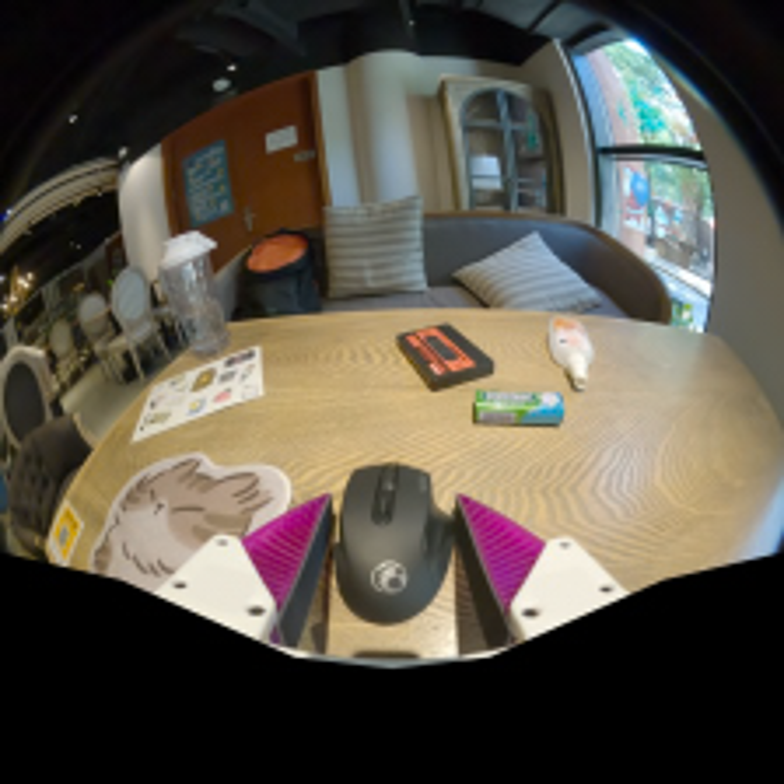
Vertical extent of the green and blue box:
22 mm
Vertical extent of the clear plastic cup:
207 mm
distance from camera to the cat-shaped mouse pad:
215 mm
